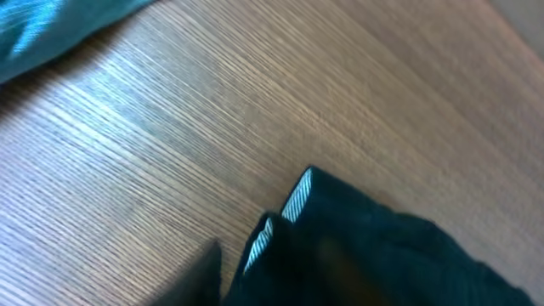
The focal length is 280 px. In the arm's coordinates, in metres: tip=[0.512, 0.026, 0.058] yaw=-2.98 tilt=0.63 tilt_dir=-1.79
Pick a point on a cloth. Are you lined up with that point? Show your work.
Cloth: pixel (44, 25)
Where the gripper would land if lowered vertically: (240, 224)
Offset right in the picture ≈ -0.095 m
Offset up in the picture ≈ 0.094 m
Picture right, in the arm's axes = (cos(yaw), sin(yaw)) = (cos(-2.98), sin(-2.98)) = (-0.987, -0.161)
Picture up, in the arm's axes = (-sin(yaw), cos(yaw)) = (0.161, -0.987)
Move = offset right × picture right + offset up × picture up = -0.095 × (-0.987, -0.161) + 0.094 × (0.161, -0.987) = (0.109, -0.077) m
Goal = tip + move = (0.512, 0.026) + (0.109, -0.077) = (0.621, -0.051) m
Distance to move = √(0.109² + (-0.077)²) = 0.133 m
Lined up (within 0.02 m)? 0.133 ≥ 0.02, so no
